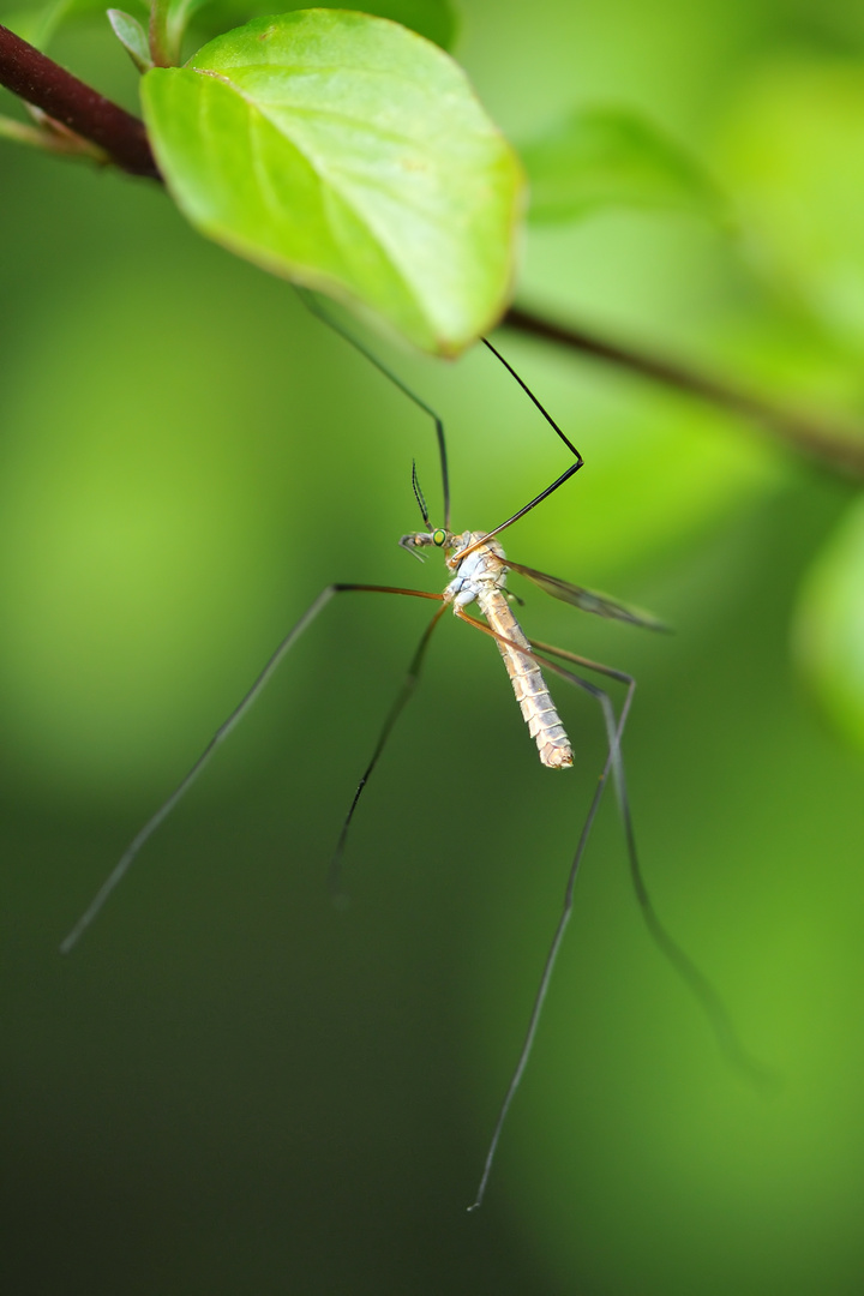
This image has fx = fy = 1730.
1. Need the closer of point (430, 342) and point (851, 324) to the camera. Tell me briefly.
It looks like point (430, 342) is nearer.
2. Need the closer of point (429, 124) and the crane fly to the camera. Tell me briefly.
It looks like point (429, 124) is nearer.
3. Report the point-to-point distance between point (429, 124) and the crane fly at pixel (527, 687). [mm] Tell me briefly.
Roughly 46 mm in a straight line.
4. How far does point (844, 178) lie from the point of view of this shot? [mm] Tell me briefly.
151 mm or so.
5. Could you tell me how far apart point (430, 342) and point (844, 178) really are? [mm] Tell me briefly.
Estimated: 85 mm.
